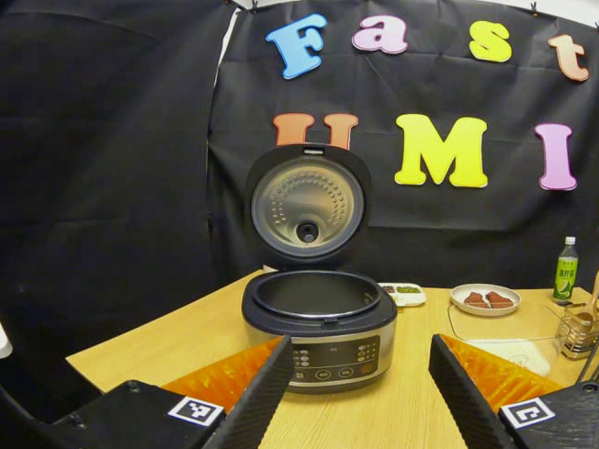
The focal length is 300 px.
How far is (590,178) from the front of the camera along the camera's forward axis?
663mm

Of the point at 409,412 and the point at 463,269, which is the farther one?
the point at 463,269

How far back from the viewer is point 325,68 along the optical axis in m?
0.965

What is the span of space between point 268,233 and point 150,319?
757mm

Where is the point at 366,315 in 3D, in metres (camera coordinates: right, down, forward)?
(0.081, 0.134, 0.354)

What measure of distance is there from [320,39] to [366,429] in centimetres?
130.9

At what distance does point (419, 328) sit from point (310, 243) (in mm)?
308

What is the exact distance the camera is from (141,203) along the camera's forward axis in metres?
0.904

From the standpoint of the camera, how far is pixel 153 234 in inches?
37.53

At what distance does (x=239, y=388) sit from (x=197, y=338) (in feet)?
1.584

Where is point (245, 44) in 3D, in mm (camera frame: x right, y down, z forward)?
(-292, -863, 1037)

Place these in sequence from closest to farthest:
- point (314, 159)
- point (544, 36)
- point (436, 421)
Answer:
point (436, 421) → point (314, 159) → point (544, 36)

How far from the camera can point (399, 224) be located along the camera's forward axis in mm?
942

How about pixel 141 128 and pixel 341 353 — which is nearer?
pixel 341 353

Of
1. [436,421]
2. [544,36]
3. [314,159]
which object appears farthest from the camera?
[544,36]

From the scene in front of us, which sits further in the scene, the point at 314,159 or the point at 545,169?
the point at 545,169

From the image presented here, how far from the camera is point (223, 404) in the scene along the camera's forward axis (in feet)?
0.284

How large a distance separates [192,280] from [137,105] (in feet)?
2.467

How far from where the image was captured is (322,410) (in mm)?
317

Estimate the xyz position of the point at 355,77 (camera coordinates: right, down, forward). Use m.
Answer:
(0.174, -0.613, 0.940)

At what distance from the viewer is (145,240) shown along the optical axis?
3.042 feet

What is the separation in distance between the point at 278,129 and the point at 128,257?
0.746 m

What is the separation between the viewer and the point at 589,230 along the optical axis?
671 mm
